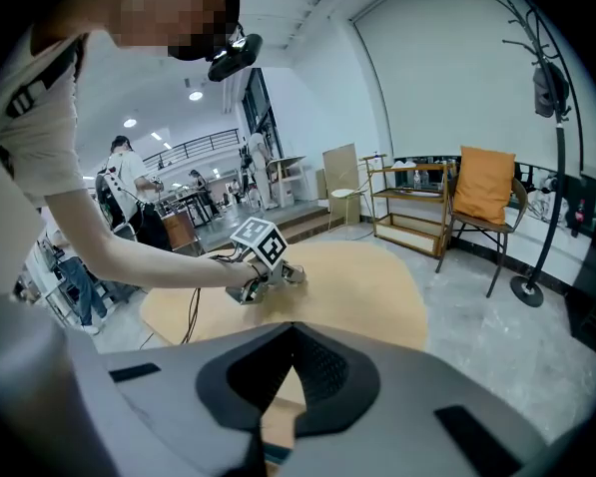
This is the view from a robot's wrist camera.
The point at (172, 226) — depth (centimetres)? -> Its depth is about 141.2 centimetres.
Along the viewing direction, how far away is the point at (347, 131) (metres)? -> 1.579 metres from the camera.
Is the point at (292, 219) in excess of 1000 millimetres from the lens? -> Yep.
